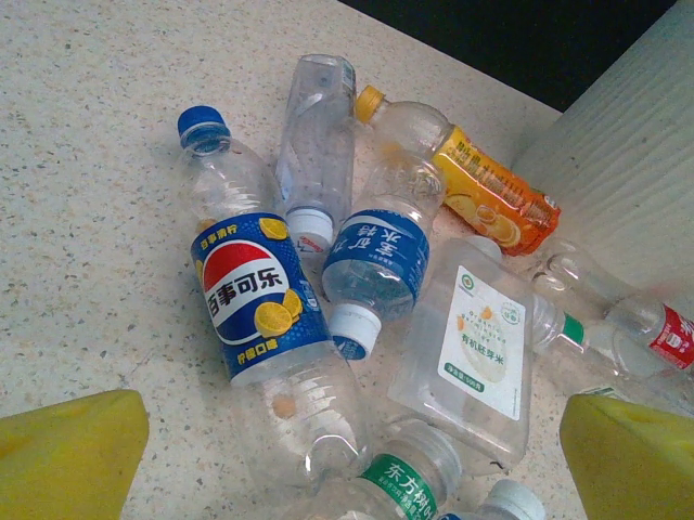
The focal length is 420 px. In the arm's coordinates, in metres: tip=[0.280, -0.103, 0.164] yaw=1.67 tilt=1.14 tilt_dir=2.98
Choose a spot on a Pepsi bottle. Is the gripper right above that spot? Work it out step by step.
Pepsi bottle: pixel (299, 425)
Where the gripper would land: (207, 483)
Gap right in the picture ≈ 0.027 m
Gap up in the picture ≈ 0.021 m
Picture right, in the arm's axes = (cos(yaw), sin(yaw)) = (cos(1.67), sin(1.67)) = (-0.099, 0.995)
Picture up, in the arm's axes = (-sin(yaw), cos(yaw)) = (-0.995, -0.099)
Move = gap right × picture right + gap up × picture up = 0.027 × (-0.099, 0.995) + 0.021 × (-0.995, -0.099) = (-0.024, 0.025) m
Target = tip + move = (0.280, -0.103) + (-0.024, 0.025) = (0.256, -0.078) m
Length of the move = √((-0.024)² + 0.025²) = 0.035 m
Lined up (within 0.02 m)? 0.035 ≥ 0.02, so no
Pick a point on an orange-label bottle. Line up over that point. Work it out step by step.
Orange-label bottle: pixel (495, 200)
Where the gripper would land: (207, 483)
Gap right in the picture ≈ 0.188 m
Gap up in the picture ≈ 0.219 m
Picture right, in the arm's axes = (cos(yaw), sin(yaw)) = (cos(1.67), sin(1.67)) = (-0.099, 0.995)
Picture up, in the arm's axes = (-sin(yaw), cos(yaw)) = (-0.995, -0.099)
Move = gap right × picture right + gap up × picture up = 0.188 × (-0.099, 0.995) + 0.219 × (-0.995, -0.099) = (-0.237, 0.165) m
Target = tip + move = (0.280, -0.103) + (-0.237, 0.165) = (0.043, 0.062) m
Length of the move = √((-0.237)² + 0.165²) = 0.289 m
Lined up to begin with (within 0.02 m)? 0.289 ≥ 0.02, so no
